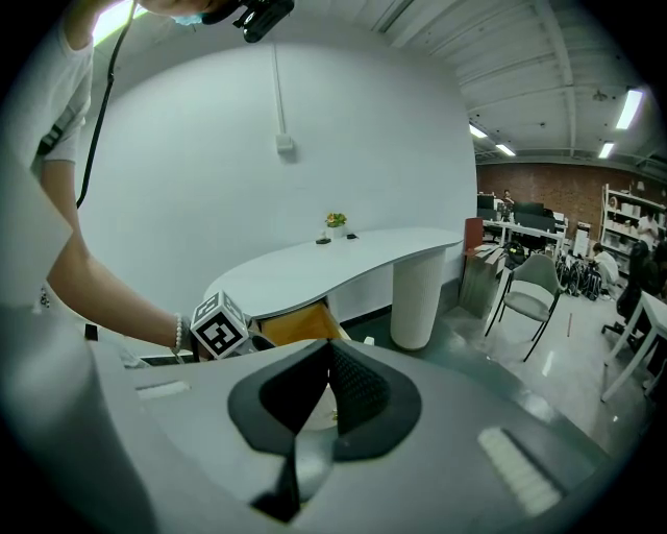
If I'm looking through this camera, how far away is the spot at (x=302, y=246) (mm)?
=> about 842 mm
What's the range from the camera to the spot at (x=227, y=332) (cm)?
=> about 19 cm
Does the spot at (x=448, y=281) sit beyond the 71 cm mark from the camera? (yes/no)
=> yes
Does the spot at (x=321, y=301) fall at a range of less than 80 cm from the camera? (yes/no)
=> yes
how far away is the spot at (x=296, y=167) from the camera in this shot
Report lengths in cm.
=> about 79 cm
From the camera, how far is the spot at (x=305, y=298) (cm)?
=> about 36 cm
